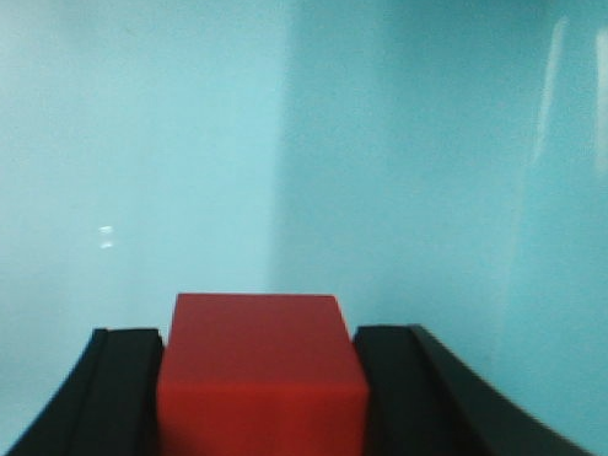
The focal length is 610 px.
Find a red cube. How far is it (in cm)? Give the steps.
Location: (262, 387)
Opposite edges: (157, 406), (365, 406)
Span in the image = 365 - 157 = 208 px
Physical span: about 3.2 cm
Distance from the camera = focal length * physical span / span in the image = 610 * 3.2 / 208 = 9.4 cm
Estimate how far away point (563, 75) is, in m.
0.21
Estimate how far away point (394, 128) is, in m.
0.22
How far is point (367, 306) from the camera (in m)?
0.23
